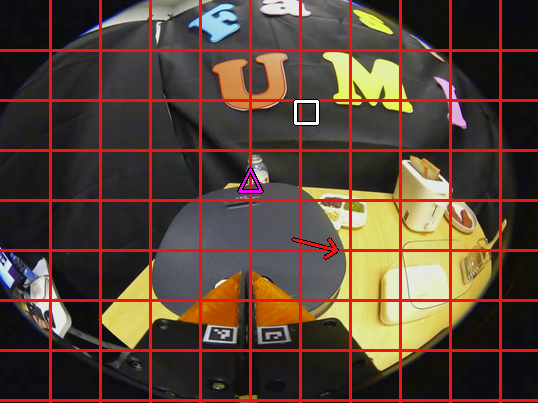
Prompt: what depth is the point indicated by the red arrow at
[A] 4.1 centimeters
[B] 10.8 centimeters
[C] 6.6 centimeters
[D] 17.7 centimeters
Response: [D]

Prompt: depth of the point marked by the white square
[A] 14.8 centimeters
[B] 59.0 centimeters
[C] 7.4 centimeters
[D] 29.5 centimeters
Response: [B]

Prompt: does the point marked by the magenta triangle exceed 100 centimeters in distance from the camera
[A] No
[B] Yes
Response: [A]

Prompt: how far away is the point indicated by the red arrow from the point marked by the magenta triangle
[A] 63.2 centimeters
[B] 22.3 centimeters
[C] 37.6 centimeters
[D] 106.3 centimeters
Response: [C]

